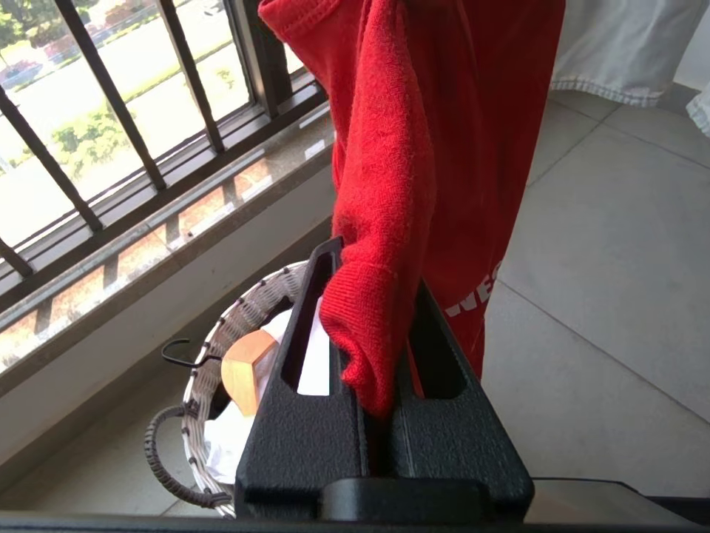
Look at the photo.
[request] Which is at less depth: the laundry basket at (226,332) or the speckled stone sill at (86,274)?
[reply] laundry basket
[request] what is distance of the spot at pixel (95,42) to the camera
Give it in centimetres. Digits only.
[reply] 68.9
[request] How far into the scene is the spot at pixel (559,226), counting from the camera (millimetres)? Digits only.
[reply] 1164
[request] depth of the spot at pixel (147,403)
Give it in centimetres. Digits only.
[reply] 92.6
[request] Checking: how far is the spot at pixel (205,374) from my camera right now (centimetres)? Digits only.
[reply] 64.3
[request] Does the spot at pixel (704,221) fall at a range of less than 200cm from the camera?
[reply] Yes.
